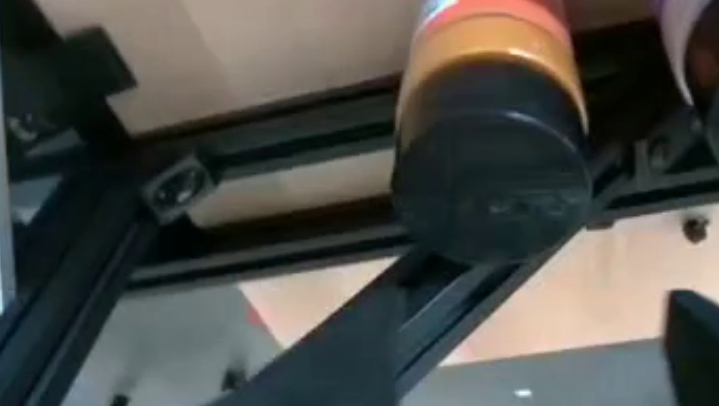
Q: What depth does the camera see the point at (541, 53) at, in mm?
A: Approximately 161 millimetres.
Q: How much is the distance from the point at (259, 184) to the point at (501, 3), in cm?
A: Just about 16.2 centimetres.
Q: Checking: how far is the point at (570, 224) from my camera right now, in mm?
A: The depth is 154 millimetres.
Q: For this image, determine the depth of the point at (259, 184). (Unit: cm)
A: The point at (259, 184) sits about 30.9 centimetres away.
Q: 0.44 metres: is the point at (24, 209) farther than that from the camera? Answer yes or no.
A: No
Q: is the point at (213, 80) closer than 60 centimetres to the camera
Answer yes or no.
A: Yes
